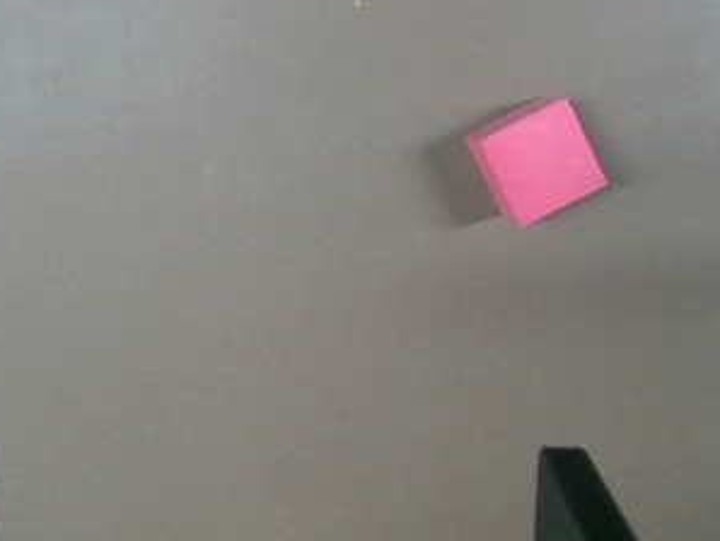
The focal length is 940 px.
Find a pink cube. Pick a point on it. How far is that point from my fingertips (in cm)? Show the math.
Where the fingertips would meet: pixel (262, 499), depth ≈ 16.4 cm
Pink cube: pixel (537, 160), depth ≈ 56.6 cm
Ahead = object depth - fingertip depth = 56.6 - 16.4 = 40.2 cm
Right of the fingertips ≈ 14.1 cm
Down from the fingertips ≈ -5.3 cm
Distance = √(ahead² + right² + down²) = √(40.2² + 14.1² + (-5.3)²) = 42.9 cm
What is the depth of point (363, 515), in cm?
64.1
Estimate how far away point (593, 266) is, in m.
0.629
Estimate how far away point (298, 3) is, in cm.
62.1
